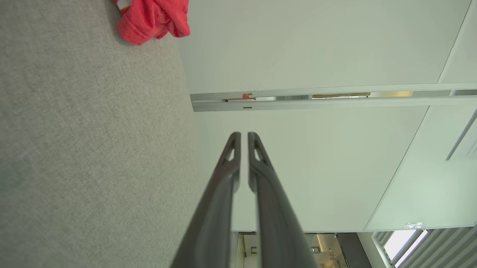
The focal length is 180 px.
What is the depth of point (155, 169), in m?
0.251
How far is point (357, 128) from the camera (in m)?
0.816
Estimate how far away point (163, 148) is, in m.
0.276
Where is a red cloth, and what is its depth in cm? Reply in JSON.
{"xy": [154, 17], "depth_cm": 19.5}
